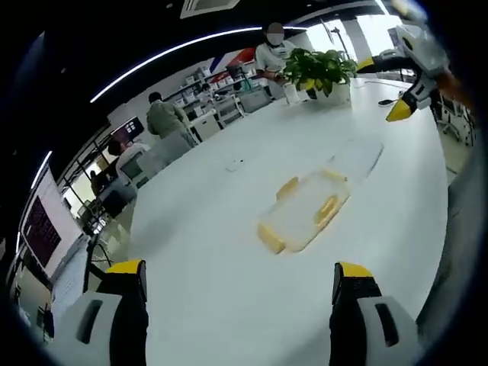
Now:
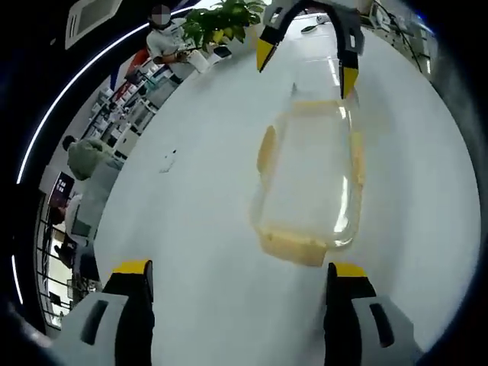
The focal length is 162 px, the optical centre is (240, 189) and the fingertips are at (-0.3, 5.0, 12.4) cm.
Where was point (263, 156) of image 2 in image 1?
[282, 190]
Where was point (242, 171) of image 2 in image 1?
[270, 194]
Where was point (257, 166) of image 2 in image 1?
[276, 194]
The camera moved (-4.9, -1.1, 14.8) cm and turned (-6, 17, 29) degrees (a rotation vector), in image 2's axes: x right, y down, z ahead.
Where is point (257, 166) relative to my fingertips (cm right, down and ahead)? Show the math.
Same point in image 1: (276, 194)
Lens distortion: small
Without the rotation = (276, 194) rotated by (6, -17, -29) degrees = (223, 172)
Disparity in x = 223 - 257 = -34 px
Pixels from centre = 223 - 240 = -17 px
Depth = (focal length * move right - pixels from centre * move ahead) / disparity = (162 * (-4.9) - (-17) * 14.8) / (-34) = (-793.8 - (-251.6)) / (-34) = -542.2 / (-34) = 15.9 cm
Right of the camera = (x - centre x) * depth / focal length = (257 - 240) * 15.9 / 162 = 1.7 cm
Down from the camera = (y - centre y) * depth / focal length = (166 - 189) * 15.9 / 162 = -2.3 cm
From the fingertips = (right, down, depth) - fingertips = (1.7, -2.3, 15.9) - (-0.3, 5.0, 12.4) = (2.0, -7.3, 3.5) cm
Between the fingers? no
